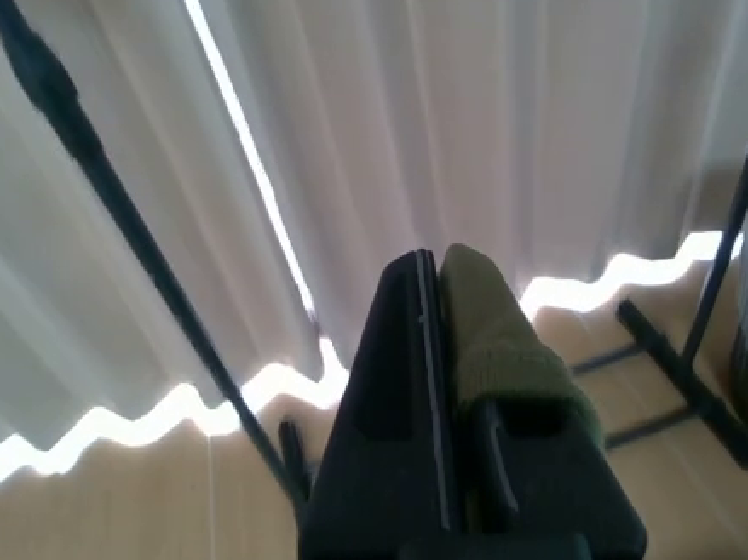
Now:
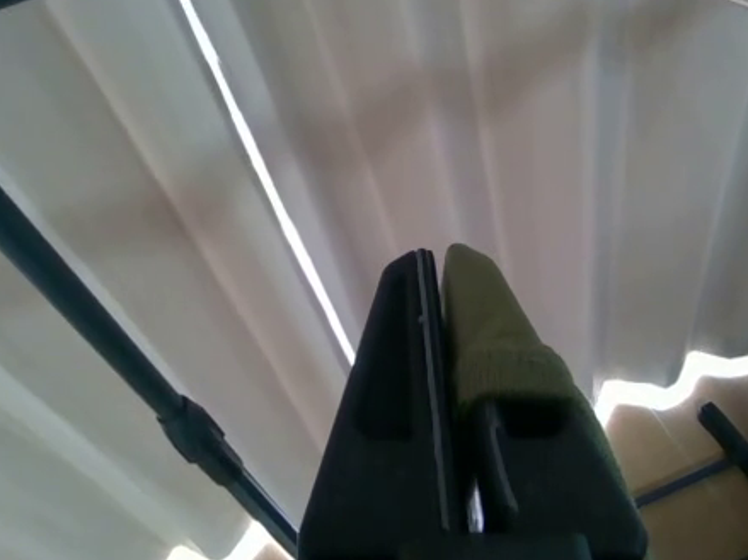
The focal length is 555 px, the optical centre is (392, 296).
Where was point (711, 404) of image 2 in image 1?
[628, 302]
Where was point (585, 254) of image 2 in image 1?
[503, 104]
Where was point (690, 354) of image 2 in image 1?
[615, 256]
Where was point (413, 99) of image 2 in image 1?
out of view
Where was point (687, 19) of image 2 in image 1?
out of view
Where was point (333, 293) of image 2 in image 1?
[250, 106]
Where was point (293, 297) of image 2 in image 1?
[210, 102]
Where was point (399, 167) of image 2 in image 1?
out of view
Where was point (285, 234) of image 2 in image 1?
[200, 22]
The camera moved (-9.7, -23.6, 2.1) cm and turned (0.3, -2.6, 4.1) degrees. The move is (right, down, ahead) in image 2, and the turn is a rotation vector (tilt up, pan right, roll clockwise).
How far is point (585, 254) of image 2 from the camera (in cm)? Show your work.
Match in image 1: (503, 104)
Lens distortion: small
Without the rotation = (503, 104) rotated by (-0.3, 2.6, -4.1) degrees = (515, 97)
Shift in y = 97 - 254 = -157 px
Pixels from centre = 97 - 296 = -199 px
Depth = (focal length × move down - pixels from centre × move ahead) / shift = (555 × (-23.6) - (-199) × 2.1) / (-157) = (-13098 - (-417.9)) / (-157) = -12680.1 / (-157) = 80.8 cm
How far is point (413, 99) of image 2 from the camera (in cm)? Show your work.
Match in image 1: out of view, so can't triangulate
Depth ≈ 58.9 cm
